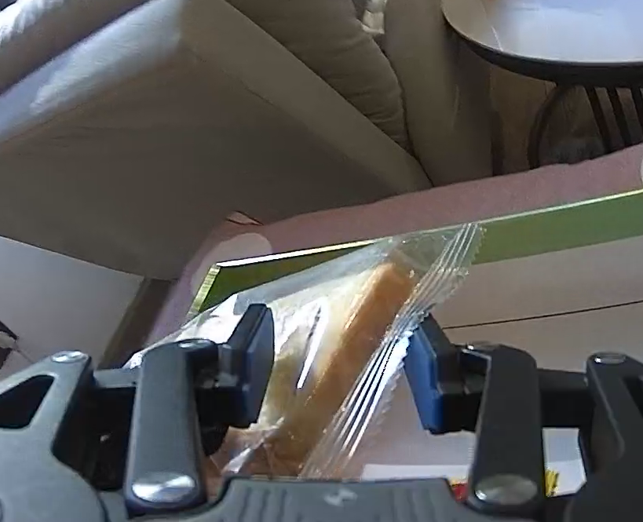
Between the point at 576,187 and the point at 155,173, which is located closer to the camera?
the point at 576,187

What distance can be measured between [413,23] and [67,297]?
2.851 ft

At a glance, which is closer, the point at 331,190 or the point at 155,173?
the point at 155,173

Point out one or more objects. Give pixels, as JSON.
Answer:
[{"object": "wrapped bread", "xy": [346, 349]}]

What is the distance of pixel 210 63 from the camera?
395mm

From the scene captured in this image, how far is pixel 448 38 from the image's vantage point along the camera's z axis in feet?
2.43

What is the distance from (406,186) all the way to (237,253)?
29.9cm

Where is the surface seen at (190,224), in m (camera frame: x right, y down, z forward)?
(-0.152, -0.041, 0.664)

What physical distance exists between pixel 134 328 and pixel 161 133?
0.89 m

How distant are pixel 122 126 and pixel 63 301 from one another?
0.78 meters

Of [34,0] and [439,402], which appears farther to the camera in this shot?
[34,0]

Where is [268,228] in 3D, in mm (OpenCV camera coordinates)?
(-39, -23, 422)

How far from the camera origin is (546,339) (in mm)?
244

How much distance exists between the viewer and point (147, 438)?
0.230ft

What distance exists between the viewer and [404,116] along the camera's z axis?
673mm

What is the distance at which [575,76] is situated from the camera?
54.4cm

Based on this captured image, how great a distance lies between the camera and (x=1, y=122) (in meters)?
0.49

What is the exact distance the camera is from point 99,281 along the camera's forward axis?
47.68 inches
